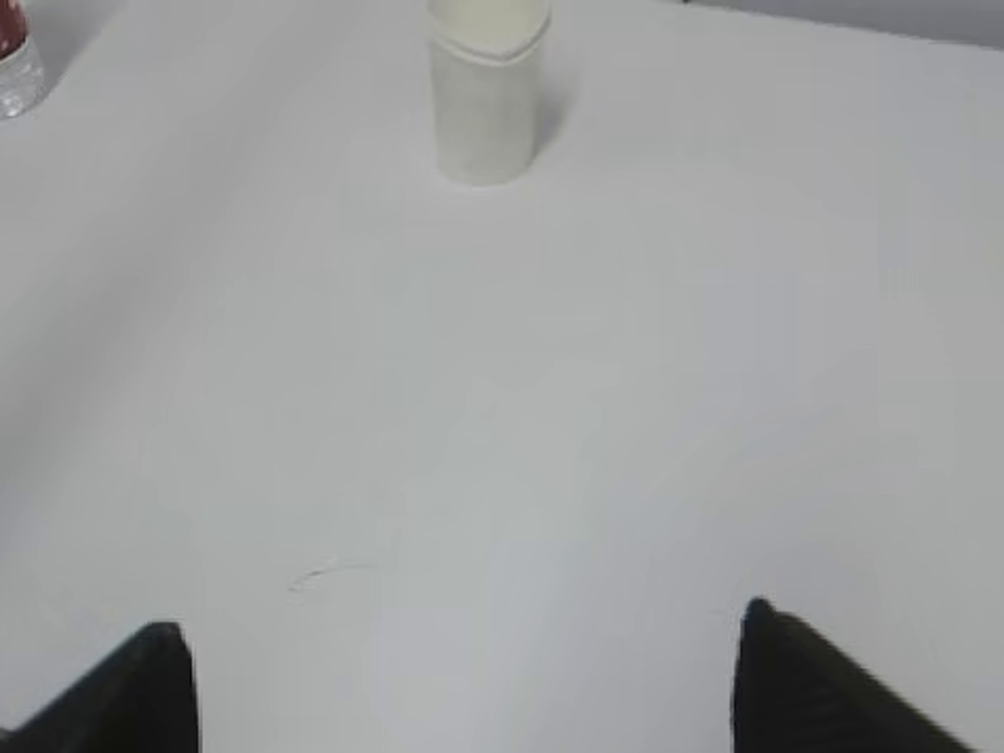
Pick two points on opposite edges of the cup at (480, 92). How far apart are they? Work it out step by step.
Actual span ≈ 5.6 cm
Endpoints: (435, 92), (538, 92)
Span in pixels = 538 - 435 = 103 px
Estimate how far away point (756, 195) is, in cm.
56.1
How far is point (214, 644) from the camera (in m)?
0.40
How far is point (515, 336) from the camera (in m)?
0.50
